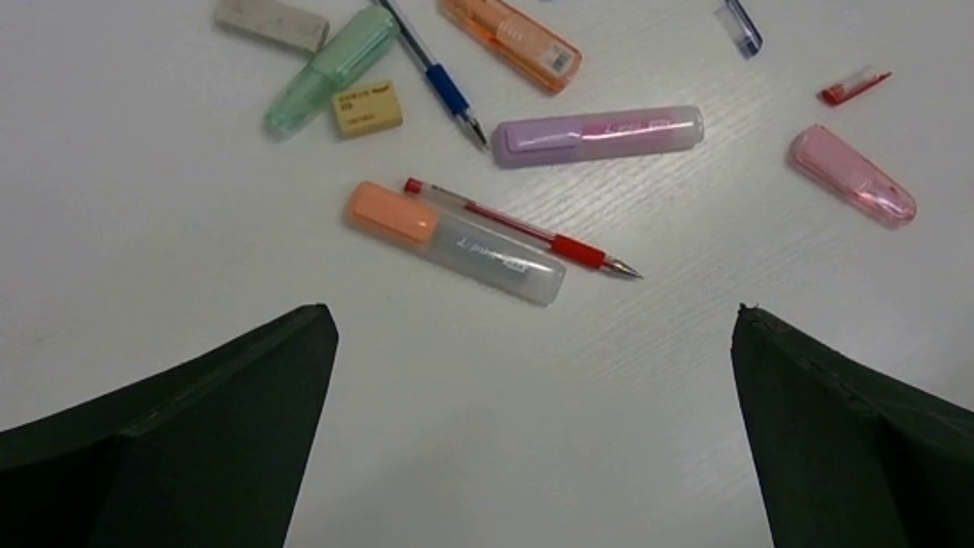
Is it false that the pink marker at x=851, y=176 sits left of the photo's centre?
(A) yes (B) no
A
When shrinking the frame from the right edge only, which survives the crop longest, the green marker at x=332, y=68 or the pink marker at x=851, y=176?
(A) the pink marker (B) the green marker
B
Is pulling the lilac marker at x=597, y=135 to the left in the photo a way to move it away from the green marker at x=332, y=68?
(A) no (B) yes
A
